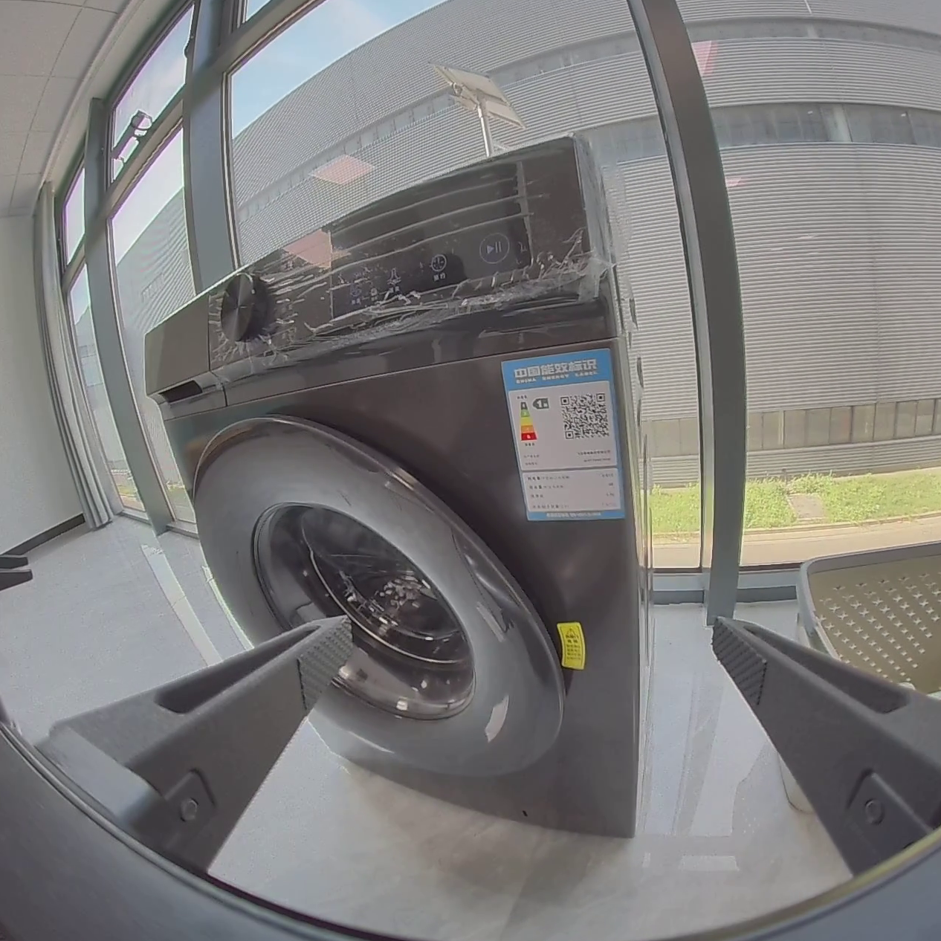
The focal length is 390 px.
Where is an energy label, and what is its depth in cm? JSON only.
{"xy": [563, 398], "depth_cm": 22.8}
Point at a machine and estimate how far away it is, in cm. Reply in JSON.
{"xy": [399, 410], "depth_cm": 26.5}
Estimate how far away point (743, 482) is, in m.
0.697
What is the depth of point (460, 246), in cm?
21.4
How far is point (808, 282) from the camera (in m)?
0.637
